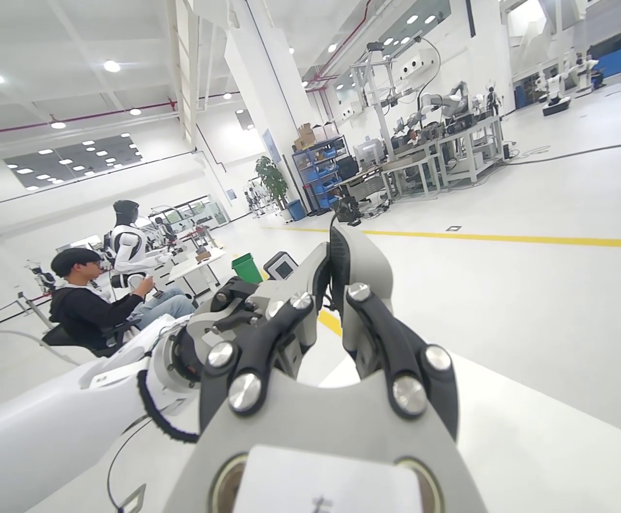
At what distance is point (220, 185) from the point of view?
23.755 feet

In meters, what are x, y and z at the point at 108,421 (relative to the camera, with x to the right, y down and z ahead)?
(-0.187, 0.154, 0.182)

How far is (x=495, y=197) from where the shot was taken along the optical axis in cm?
263.2

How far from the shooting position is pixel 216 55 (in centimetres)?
540.2

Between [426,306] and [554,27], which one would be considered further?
[554,27]

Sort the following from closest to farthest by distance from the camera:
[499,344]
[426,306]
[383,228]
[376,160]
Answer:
[499,344], [426,306], [383,228], [376,160]

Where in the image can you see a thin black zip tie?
(332,221)

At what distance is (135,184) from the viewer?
6.400 metres

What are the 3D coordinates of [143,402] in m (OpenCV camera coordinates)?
(-0.141, 0.123, 0.164)

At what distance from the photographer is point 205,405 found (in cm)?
5.9

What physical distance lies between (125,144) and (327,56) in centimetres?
656.2

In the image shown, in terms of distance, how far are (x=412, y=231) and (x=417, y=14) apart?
20.283ft

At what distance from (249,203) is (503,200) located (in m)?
6.630

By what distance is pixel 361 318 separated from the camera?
81 millimetres

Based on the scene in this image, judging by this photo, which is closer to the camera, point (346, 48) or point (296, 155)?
point (296, 155)

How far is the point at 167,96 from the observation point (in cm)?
662.7

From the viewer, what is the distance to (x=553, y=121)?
14.477 ft

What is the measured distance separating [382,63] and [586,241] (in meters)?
3.910
